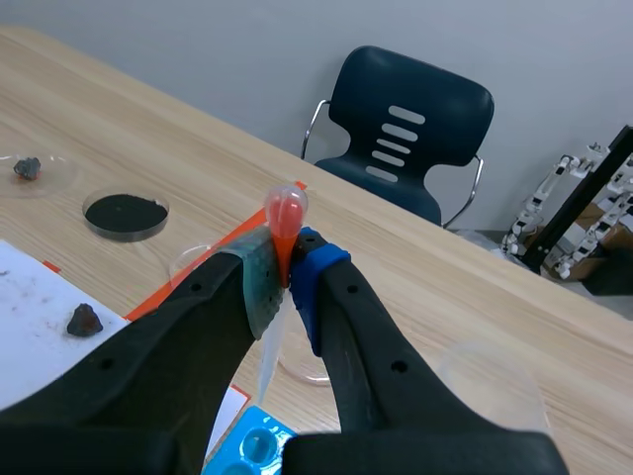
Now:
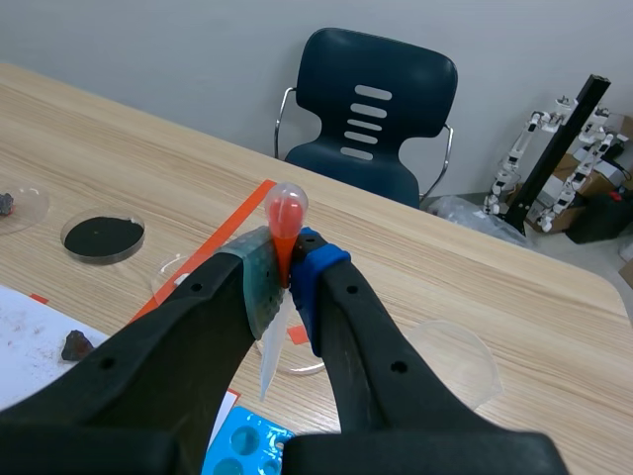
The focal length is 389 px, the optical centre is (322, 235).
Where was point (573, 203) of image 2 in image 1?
[594, 252]
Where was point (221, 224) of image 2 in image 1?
[246, 218]
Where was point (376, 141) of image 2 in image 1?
[403, 163]
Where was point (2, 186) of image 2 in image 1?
[31, 151]
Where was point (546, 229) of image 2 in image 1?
[564, 275]
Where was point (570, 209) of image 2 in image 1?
[590, 258]
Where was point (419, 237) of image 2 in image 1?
[449, 258]
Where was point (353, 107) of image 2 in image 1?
[384, 127]
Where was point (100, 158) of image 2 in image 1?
[132, 138]
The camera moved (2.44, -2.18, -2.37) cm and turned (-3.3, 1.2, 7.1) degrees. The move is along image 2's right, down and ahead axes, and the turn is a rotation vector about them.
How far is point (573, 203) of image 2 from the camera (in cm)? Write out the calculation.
Match in image 1: (594, 252)
Lens distortion: small
Corrected for the turn = (594, 252) rotated by (3.3, -1.2, -7.1) degrees = (581, 197)
Shift in x = 581 − 573 = 8 px, too small to triangulate
Estimated depth ≈ 185.0 cm
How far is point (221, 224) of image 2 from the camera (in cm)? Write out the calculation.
Match in image 1: (246, 218)
Lens distortion: small
Corrected for the turn = (246, 218) rotated by (3.3, -1.2, -7.1) degrees = (234, 206)
Shift in y = 206 − 224 = -18 px
Pixels from centre = 206 − 235 = -29 px
Depth = (focal length × move down − pixels from centre × move ahead) ÷ shift = (389 × (-2.18) − (-29) × (-2.37)) ÷ (-18) = (-848.02 − 68.73) ÷ (-18) = -916.75 ÷ (-18) = 50.9 cm
